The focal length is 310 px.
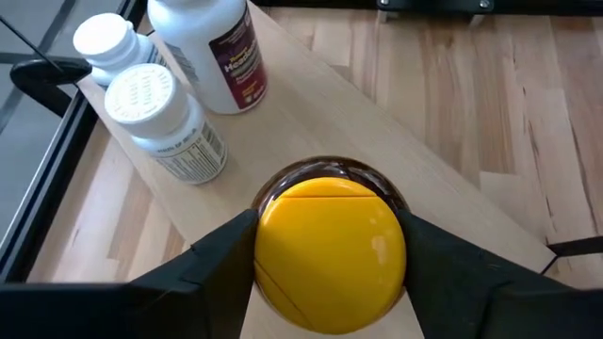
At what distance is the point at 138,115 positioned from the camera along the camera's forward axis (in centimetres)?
17.4

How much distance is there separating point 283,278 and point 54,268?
0.314m

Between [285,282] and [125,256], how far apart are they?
26.2cm

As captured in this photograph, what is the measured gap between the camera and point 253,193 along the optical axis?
24.9 cm

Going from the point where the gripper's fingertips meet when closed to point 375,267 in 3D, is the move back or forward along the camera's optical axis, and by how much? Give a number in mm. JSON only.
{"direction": "back", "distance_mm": 24}

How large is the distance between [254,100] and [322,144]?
0.072 m

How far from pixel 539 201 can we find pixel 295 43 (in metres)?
0.270

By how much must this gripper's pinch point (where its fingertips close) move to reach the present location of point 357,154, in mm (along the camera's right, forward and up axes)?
(35, 143, 33)

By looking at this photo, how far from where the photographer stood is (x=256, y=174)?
255 mm

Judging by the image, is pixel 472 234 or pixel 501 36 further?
pixel 501 36

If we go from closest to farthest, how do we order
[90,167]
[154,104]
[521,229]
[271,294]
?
[271,294] < [154,104] < [521,229] < [90,167]

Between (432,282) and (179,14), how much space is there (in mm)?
200

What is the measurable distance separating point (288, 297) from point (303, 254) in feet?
0.043

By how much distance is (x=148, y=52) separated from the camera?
0.730 ft

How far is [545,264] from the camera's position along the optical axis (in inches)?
8.32

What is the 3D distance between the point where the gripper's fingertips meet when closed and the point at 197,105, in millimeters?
141

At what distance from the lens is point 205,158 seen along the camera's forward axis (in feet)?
0.753

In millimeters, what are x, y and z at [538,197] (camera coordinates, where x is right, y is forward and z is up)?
(211, 271, -23)

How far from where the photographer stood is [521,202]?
0.887 ft

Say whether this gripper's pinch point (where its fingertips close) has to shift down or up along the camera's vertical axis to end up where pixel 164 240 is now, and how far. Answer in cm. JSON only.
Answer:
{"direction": "down", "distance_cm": 4.7}

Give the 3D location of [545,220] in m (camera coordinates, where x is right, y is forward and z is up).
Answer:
(0.211, 0.263, -0.043)

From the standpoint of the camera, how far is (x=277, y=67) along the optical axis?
29.3cm

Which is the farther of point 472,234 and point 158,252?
point 158,252

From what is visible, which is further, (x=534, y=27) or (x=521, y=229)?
(x=534, y=27)

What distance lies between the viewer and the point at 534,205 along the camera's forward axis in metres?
0.268

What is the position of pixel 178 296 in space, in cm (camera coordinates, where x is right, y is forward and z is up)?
(-2.0, 4.9, -2.0)

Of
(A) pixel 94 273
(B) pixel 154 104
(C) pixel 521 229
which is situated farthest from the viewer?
(A) pixel 94 273
